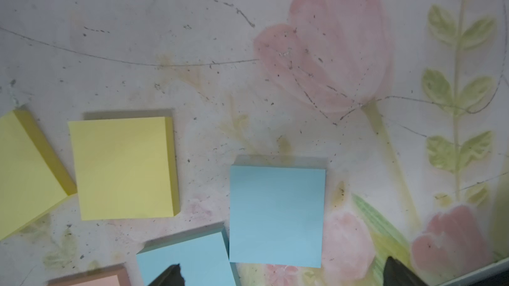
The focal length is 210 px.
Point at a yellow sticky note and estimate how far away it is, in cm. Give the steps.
Location: (125, 168)
Edges: (75, 172), (175, 165)
Span in pixels = sqrt((175 - 75)**2 + (172 - 165)**2) = 100 px
Real span ~ 8.1 cm
Distance = focal length * real span / span in pixels = 210 * 8.1 / 100 = 17.0 cm
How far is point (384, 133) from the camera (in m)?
0.174
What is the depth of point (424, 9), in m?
0.164
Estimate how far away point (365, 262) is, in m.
0.186
